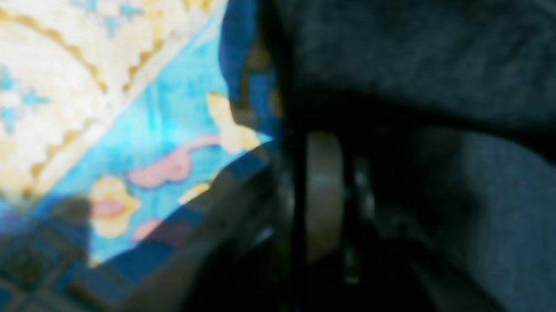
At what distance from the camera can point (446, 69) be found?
106 millimetres

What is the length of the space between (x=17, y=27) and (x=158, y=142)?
3.4 cm

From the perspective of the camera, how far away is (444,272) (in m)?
0.073

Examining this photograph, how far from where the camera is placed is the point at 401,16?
0.103 metres

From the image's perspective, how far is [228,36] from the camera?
0.112 meters

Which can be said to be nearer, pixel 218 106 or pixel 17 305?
pixel 17 305

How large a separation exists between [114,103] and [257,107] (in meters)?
0.035

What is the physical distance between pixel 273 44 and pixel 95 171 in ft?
0.180

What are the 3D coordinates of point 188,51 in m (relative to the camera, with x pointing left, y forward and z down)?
(0.021, 0.107, -0.025)

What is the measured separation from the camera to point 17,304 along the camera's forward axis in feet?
0.294

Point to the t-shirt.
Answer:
[477,80]

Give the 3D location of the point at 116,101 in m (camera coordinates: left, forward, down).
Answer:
(0.035, 0.100, -0.012)

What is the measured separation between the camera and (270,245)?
0.090 metres

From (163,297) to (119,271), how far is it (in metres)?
0.032

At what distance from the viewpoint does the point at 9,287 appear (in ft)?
0.292

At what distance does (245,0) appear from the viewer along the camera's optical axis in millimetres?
115

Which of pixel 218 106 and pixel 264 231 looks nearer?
pixel 264 231
